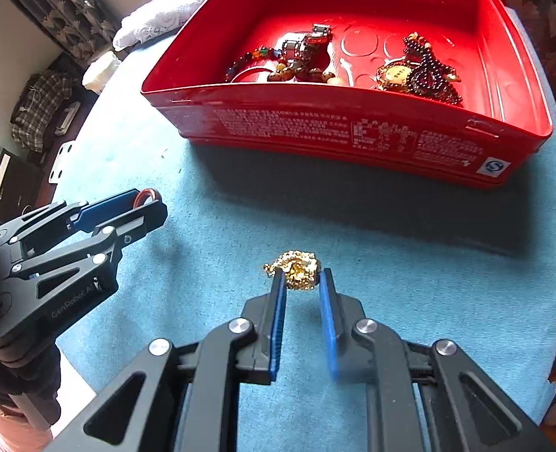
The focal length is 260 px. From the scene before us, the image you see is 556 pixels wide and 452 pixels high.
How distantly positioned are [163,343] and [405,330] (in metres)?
0.123

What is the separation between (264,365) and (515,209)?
172 millimetres

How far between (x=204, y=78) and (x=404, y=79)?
0.544 feet

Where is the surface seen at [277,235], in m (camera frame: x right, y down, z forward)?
(0.000, 0.006, 0.162)

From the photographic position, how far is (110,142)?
0.814 ft

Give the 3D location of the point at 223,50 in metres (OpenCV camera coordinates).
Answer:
(-0.057, -0.167, 0.206)

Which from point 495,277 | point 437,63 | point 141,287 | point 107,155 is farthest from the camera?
point 107,155

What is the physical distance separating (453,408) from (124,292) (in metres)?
0.228

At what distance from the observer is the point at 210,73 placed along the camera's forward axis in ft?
0.665

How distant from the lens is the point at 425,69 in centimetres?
14.0

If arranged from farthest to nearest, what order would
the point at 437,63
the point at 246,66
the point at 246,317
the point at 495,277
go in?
the point at 246,66
the point at 437,63
the point at 495,277
the point at 246,317

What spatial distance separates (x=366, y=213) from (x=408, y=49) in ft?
0.464

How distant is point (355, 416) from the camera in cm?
12.0

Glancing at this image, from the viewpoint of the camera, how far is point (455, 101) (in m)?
0.134

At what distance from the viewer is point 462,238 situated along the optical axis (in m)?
0.127

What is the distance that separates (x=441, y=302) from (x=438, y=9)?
0.960 ft

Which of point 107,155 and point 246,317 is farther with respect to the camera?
point 107,155

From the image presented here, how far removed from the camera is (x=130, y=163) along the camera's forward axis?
22.4 centimetres

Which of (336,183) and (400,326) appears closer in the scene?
(400,326)

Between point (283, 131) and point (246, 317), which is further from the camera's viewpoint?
point (283, 131)

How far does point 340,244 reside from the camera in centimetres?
14.9

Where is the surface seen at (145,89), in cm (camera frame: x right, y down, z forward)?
(-9.5, -9.3, 14.7)

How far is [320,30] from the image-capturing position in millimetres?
189
